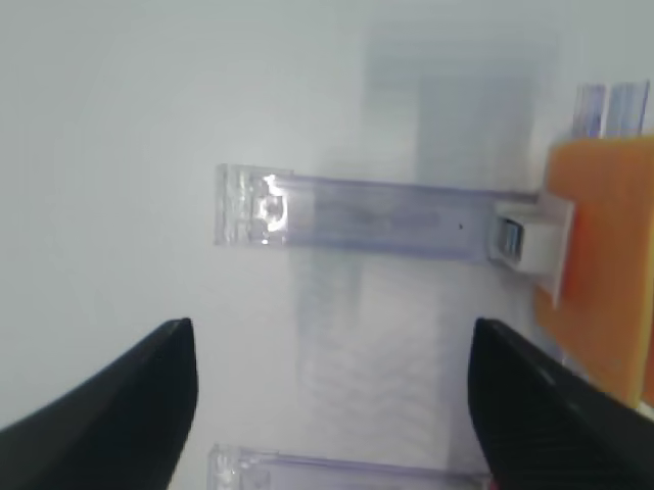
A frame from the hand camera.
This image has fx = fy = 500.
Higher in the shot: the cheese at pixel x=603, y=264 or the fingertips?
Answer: the cheese at pixel x=603, y=264
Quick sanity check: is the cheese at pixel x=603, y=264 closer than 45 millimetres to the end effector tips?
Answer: no
